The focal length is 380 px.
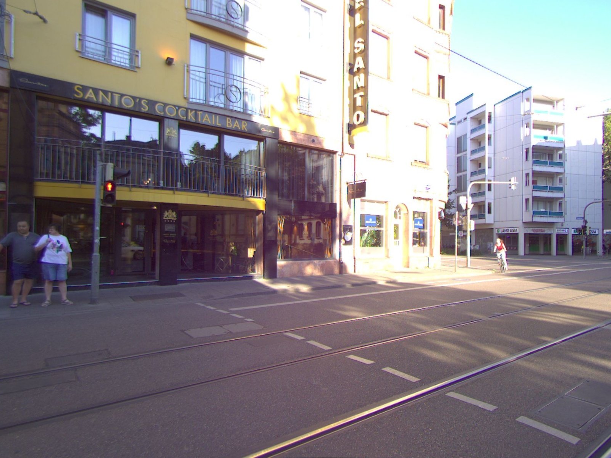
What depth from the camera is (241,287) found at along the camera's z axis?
10884 mm

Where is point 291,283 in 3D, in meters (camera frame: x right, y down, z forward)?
(-0.43, 1.63, 11.80)

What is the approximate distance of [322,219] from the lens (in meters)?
15.5

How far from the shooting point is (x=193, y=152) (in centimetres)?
1160

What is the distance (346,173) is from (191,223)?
999cm

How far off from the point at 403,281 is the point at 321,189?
16.7ft

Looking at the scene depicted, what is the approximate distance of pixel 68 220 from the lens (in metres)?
21.4

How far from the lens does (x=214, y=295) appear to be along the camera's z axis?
1005cm

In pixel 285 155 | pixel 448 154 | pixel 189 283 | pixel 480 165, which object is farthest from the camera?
pixel 448 154

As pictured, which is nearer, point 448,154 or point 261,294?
point 261,294

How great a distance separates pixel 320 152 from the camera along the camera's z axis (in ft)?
51.3

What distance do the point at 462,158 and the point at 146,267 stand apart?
4939 centimetres

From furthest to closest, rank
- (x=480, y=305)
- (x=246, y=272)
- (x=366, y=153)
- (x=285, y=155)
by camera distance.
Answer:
(x=366, y=153) > (x=285, y=155) > (x=246, y=272) > (x=480, y=305)

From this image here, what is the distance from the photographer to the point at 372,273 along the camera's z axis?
1489 centimetres

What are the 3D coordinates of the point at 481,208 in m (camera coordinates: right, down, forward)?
(23.93, -2.66, 49.54)

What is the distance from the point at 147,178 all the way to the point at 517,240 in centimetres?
4229

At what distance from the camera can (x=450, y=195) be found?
5442cm

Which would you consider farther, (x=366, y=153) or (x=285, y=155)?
(x=366, y=153)

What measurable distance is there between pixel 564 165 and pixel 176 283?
48175mm

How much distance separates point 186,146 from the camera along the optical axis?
41.1 feet

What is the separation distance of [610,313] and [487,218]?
4243 centimetres

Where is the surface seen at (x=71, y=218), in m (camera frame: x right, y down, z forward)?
(-12.82, -0.57, 21.60)
